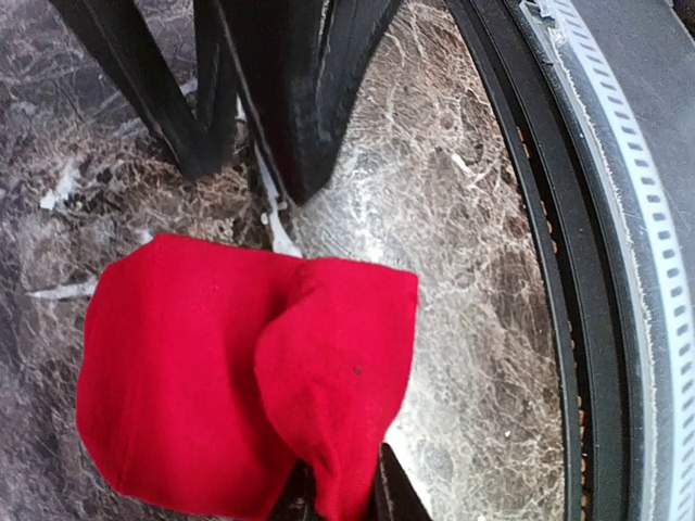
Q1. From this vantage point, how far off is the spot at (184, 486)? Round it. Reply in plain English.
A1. Estimated at 8 cm.

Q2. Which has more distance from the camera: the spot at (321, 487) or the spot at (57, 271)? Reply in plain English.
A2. The spot at (57, 271), by depth.

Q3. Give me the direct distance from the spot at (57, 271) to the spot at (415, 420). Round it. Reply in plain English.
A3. 12 cm

